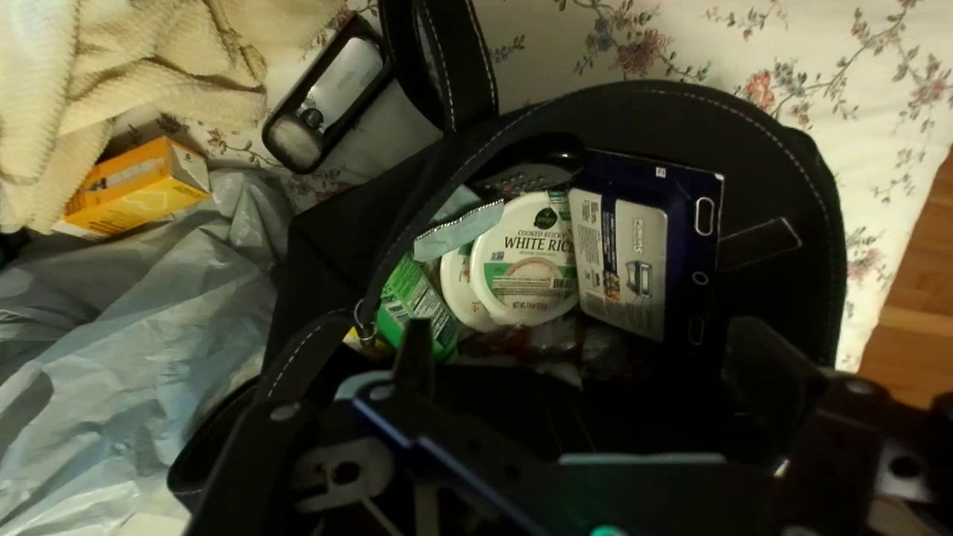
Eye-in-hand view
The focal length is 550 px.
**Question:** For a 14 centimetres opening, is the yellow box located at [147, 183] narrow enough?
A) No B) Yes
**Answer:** B

